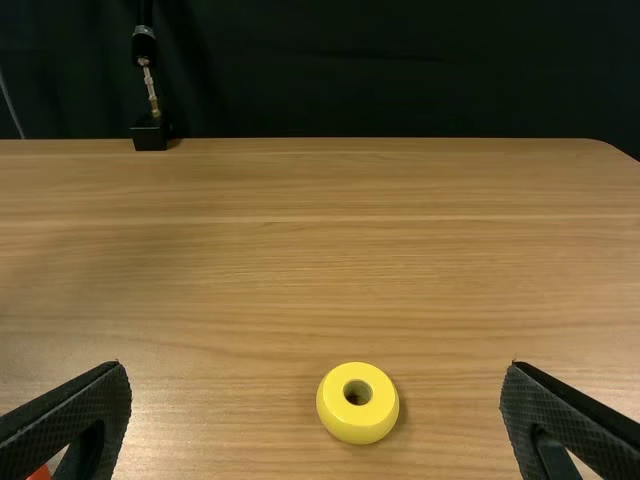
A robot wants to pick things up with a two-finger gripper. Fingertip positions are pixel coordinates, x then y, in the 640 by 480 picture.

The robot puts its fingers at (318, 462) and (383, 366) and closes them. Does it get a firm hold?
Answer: Yes

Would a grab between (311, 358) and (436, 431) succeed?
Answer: Yes

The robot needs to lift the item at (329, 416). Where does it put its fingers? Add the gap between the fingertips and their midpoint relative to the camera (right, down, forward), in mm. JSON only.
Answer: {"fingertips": [[299, 400], [415, 421]], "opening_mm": 71, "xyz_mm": [26, 103, 234]}

